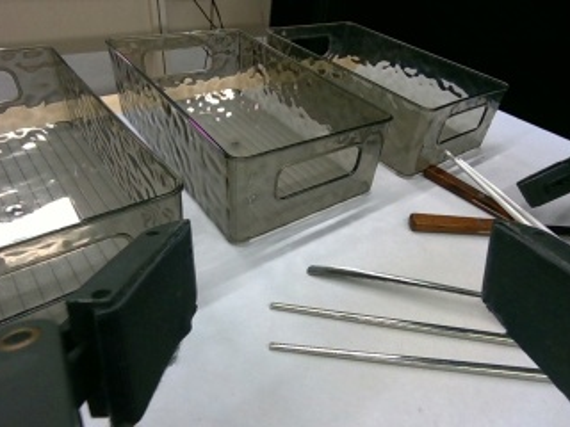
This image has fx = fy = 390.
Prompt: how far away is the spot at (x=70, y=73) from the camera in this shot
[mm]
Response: 341 mm

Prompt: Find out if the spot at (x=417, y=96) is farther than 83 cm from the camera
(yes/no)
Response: no

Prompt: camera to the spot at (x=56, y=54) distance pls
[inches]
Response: 14.1 in

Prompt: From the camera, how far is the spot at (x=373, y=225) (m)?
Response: 0.324 m

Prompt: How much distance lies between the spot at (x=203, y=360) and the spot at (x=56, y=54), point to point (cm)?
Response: 30.9 cm

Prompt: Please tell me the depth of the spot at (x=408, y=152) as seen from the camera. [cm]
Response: 37.1 cm

